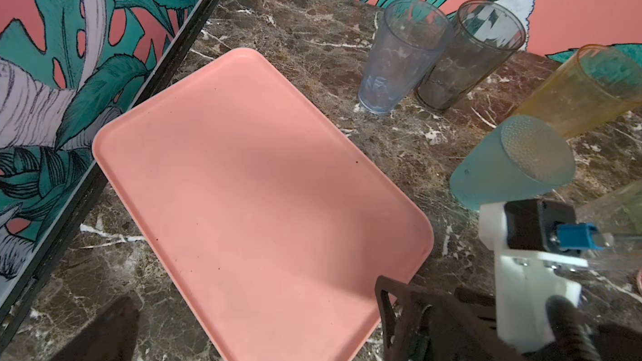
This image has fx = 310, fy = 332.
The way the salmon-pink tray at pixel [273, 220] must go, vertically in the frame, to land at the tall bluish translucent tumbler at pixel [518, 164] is up.
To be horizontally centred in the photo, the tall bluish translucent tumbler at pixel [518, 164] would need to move left.
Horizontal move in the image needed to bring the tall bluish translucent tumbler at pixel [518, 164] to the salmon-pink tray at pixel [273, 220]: left.
